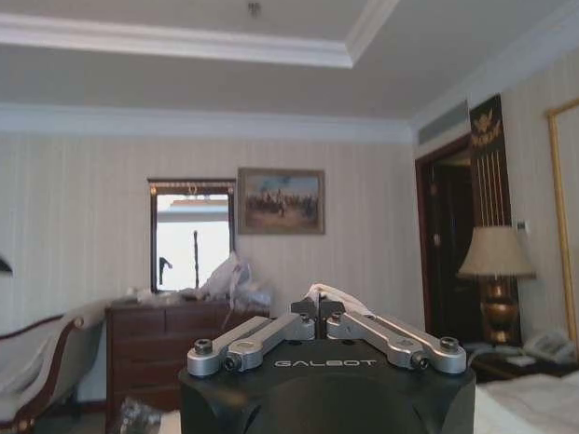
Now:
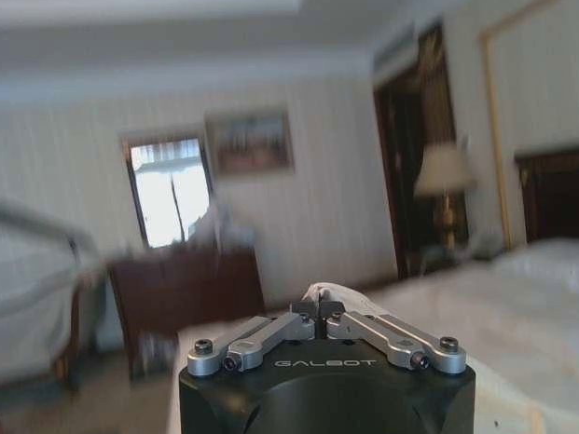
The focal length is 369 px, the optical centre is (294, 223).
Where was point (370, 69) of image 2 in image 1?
[414, 142]
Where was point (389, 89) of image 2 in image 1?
[432, 164]
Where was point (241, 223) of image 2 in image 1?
[259, 284]
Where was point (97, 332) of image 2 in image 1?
[79, 387]
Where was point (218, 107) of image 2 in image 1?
[254, 160]
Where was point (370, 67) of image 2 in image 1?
[414, 140]
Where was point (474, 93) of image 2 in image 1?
[535, 174]
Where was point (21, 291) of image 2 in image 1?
[11, 323]
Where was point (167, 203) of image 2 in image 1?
[184, 251]
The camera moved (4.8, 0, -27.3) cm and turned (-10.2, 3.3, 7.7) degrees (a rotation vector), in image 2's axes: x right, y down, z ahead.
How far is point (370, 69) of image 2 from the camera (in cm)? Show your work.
Same point in image 1: (414, 142)
Lens distortion: small
Without the rotation = (414, 142) rotated by (10.2, -3.3, -7.7) degrees = (381, 57)
Disparity in y = 57 − 69 = -12 px
Pixels from centre = 57 − 223 = -166 px
Depth = (focal length × move down − pixels from centre × move ahead) ÷ disparity = (369 × 0 − (-166) × (-27.3)) ÷ (-12) = (0 − 4531.8) ÷ (-12) = -4531.8 ÷ (-12) = 377.7 cm
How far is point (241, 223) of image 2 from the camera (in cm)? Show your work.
Same point in image 1: (259, 284)
Lens distortion: small
Without the rotation = (259, 284) rotated by (10.2, -3.3, -7.7) degrees = (242, 224)
Disparity in x = 242 − 241 = 1 px, too small to triangulate
Estimated depth ≈ 317.5 cm
